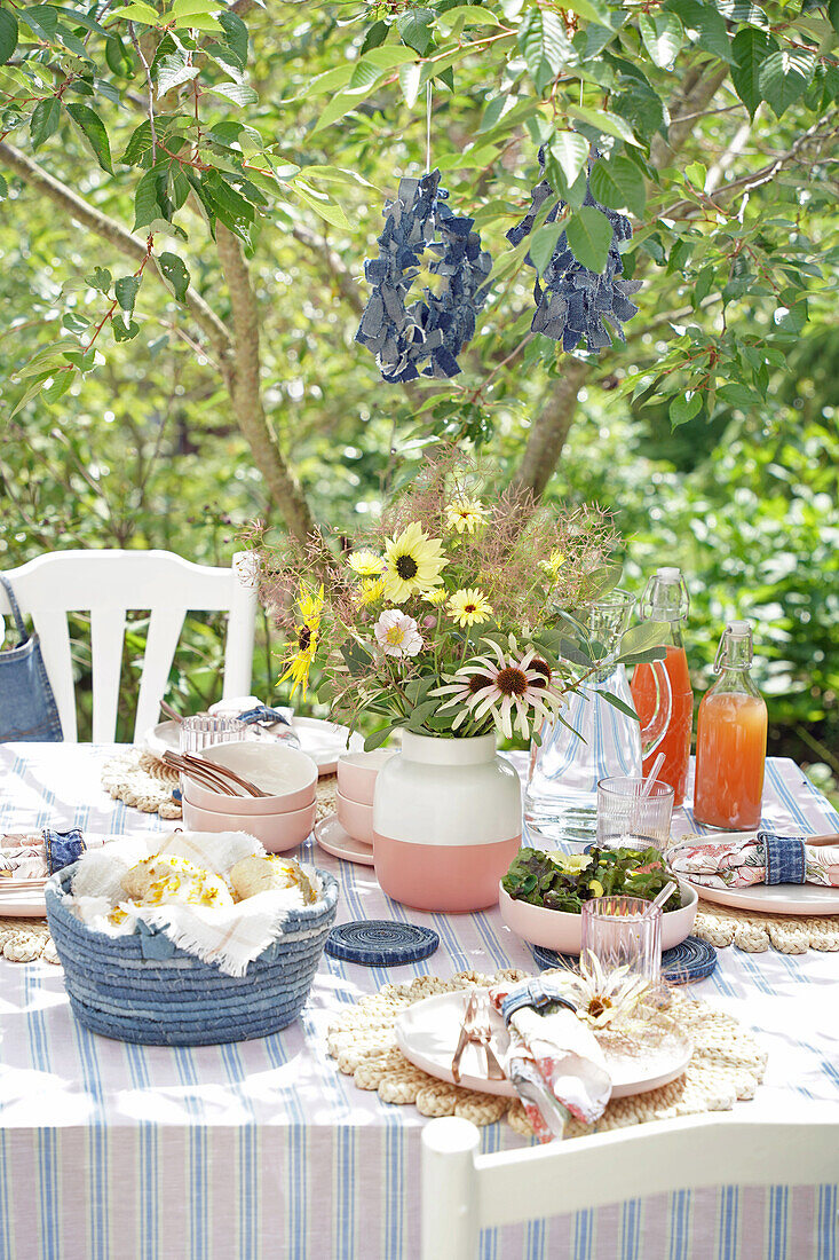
I'd like the distance from the camera to the woven blue basket at pixel (182, 979). In m, please. Digits only.
Answer: 1.63
Tell me the distance between the camera and the point at (430, 738). In m, please. Digits only.
Answer: 1.94
How far does the camera sit from the napkin at pixel (179, 918) (m)? Digits only.
Answer: 1.63
is the camera less than 3.4 meters away from the flower bouquet at pixel (445, 609)
Reply YES or NO.
Answer: YES
What is the distance between the camera and the dinner plate at pixel (443, 1034) (m)? Digits only.
Answer: 1.65
Has the point at (346, 1069) got more than 4 meters of space between it and the camera? Reply YES or NO.
Answer: NO
